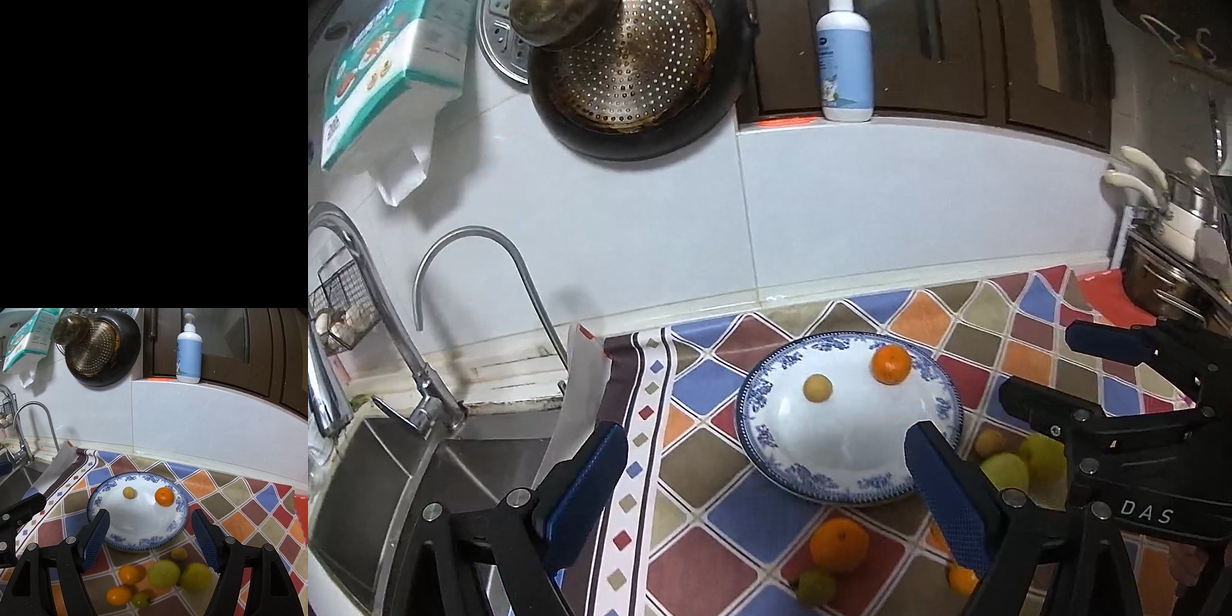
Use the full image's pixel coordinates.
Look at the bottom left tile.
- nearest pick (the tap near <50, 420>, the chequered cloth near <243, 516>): chequered cloth
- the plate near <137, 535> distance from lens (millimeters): 246
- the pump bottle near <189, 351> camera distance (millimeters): 250
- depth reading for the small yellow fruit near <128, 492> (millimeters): 319
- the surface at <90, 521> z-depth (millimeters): 254
